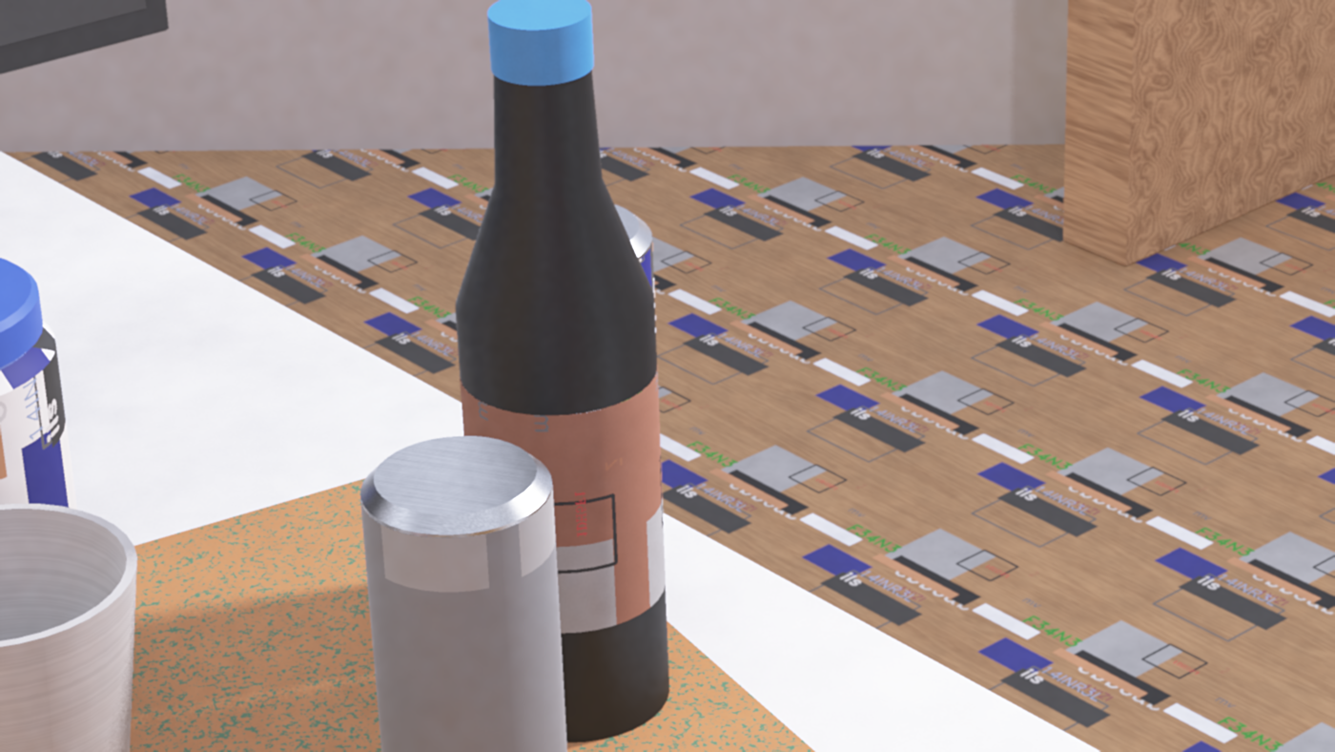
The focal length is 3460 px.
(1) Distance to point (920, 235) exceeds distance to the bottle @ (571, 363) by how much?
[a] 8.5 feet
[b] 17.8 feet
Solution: a
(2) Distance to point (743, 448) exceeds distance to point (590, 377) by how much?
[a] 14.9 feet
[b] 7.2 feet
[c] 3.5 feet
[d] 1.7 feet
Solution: b
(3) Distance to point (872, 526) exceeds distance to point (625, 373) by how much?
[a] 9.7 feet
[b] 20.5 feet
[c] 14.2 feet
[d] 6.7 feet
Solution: d
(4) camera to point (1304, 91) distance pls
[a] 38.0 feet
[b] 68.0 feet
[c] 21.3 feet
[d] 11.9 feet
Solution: d
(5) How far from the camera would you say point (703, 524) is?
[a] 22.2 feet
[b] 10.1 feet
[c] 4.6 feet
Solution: b
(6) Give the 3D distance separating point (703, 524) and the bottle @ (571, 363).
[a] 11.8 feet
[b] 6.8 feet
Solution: b
